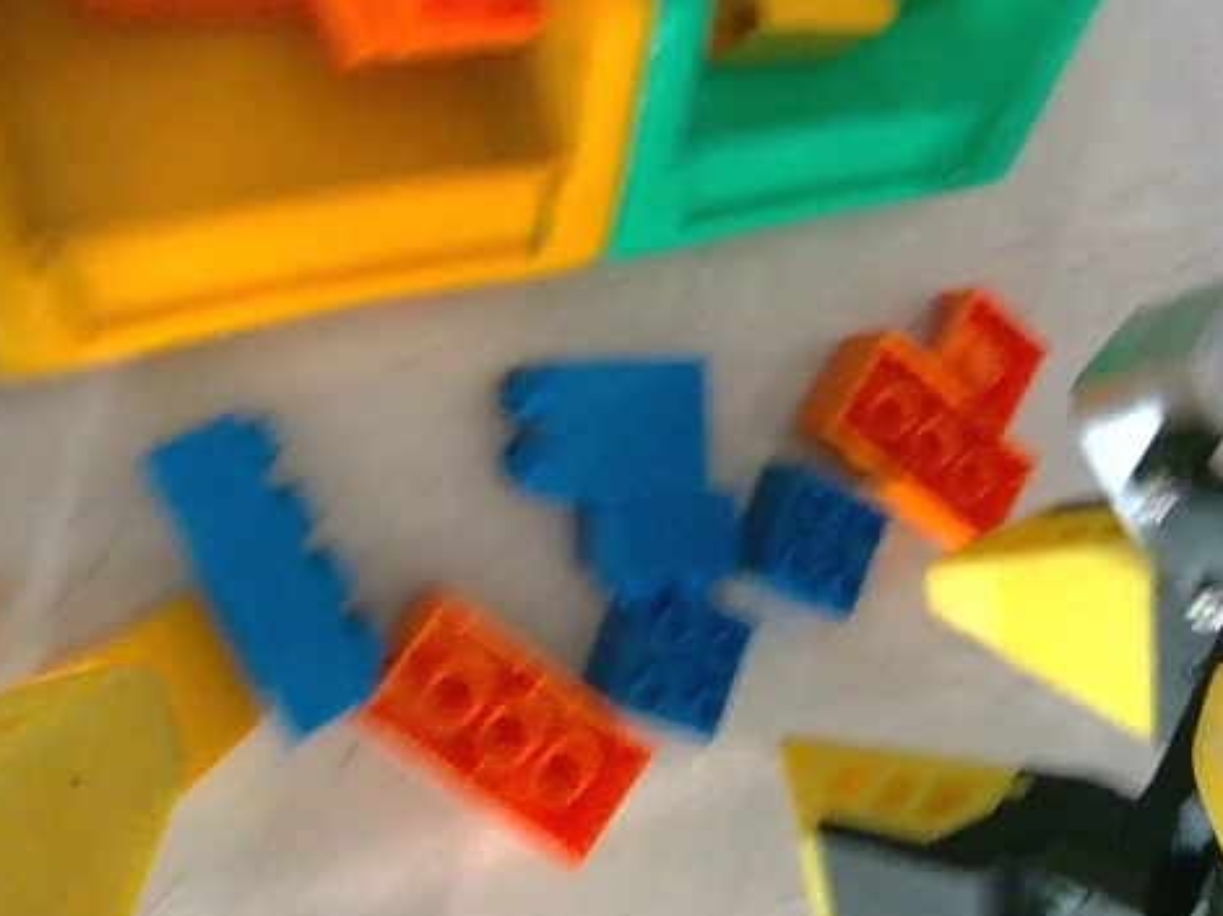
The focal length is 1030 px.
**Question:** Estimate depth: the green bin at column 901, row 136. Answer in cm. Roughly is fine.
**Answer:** 25

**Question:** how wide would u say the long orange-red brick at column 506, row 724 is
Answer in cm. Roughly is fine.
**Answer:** 3

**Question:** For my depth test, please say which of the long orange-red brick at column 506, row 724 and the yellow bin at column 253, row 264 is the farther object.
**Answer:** long orange-red brick

